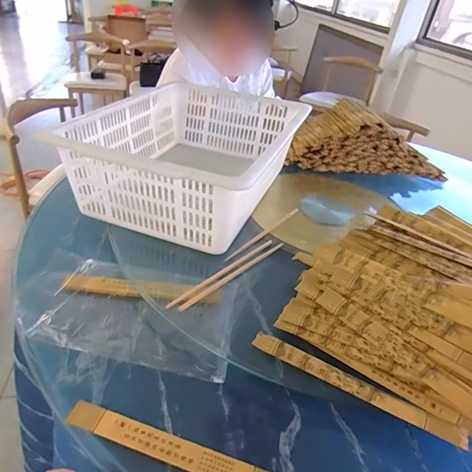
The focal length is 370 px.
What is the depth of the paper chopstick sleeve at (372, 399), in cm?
45.9
